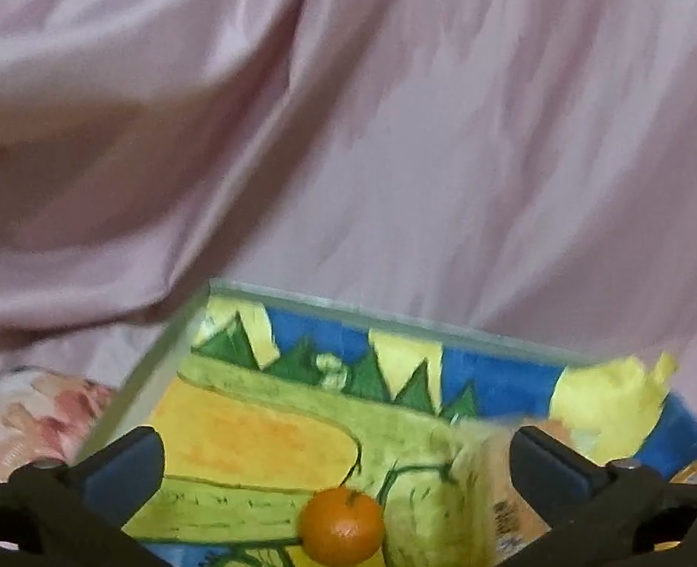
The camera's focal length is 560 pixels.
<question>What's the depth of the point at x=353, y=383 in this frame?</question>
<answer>Approximately 0.356 metres</answer>
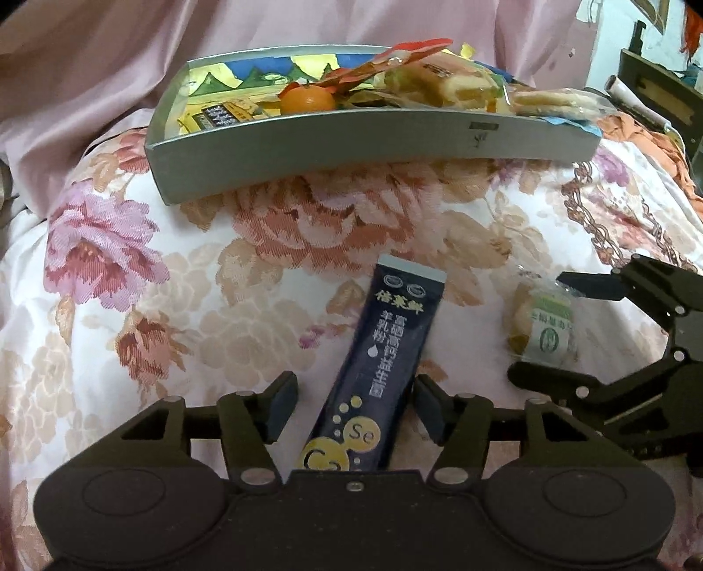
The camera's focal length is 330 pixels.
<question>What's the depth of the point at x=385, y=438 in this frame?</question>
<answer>Approximately 0.129 metres</answer>
